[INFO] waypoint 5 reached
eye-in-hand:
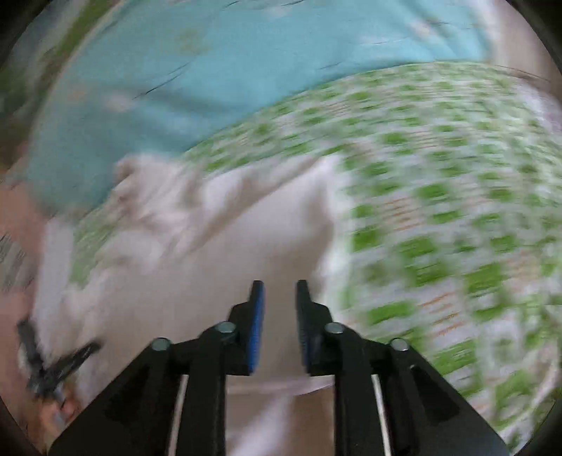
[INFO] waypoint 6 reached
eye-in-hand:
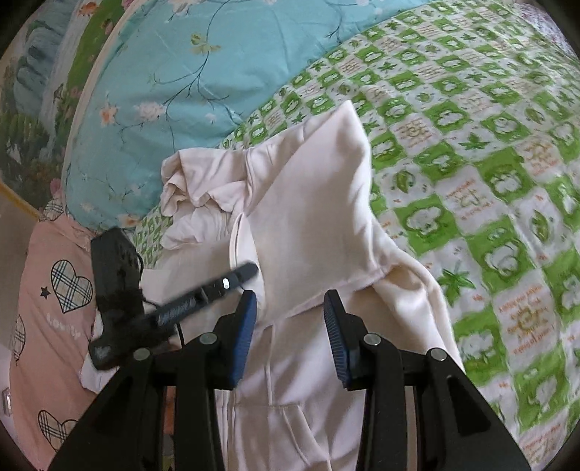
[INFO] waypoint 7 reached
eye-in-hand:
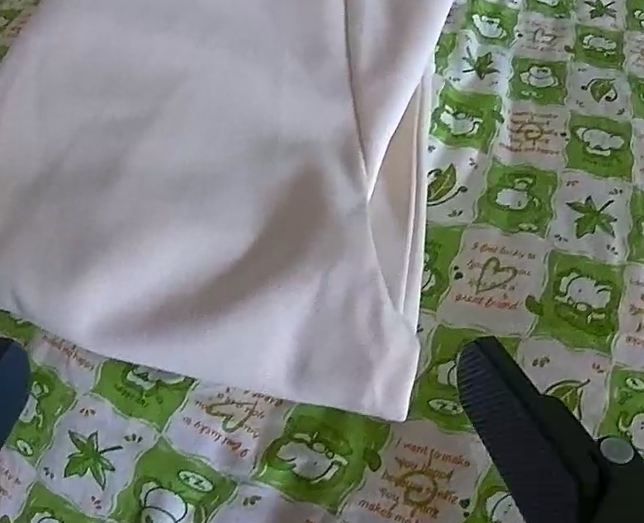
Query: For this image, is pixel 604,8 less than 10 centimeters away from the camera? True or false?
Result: false
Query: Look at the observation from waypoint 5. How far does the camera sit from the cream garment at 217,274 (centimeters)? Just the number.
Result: 22.8
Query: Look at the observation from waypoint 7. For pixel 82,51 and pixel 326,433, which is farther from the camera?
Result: pixel 82,51
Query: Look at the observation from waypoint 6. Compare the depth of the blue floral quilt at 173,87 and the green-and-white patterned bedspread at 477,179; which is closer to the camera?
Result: green-and-white patterned bedspread
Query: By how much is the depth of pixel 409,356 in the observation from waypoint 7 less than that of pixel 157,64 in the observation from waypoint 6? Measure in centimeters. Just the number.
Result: 12.5
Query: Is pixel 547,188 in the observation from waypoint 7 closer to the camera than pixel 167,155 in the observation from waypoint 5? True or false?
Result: true
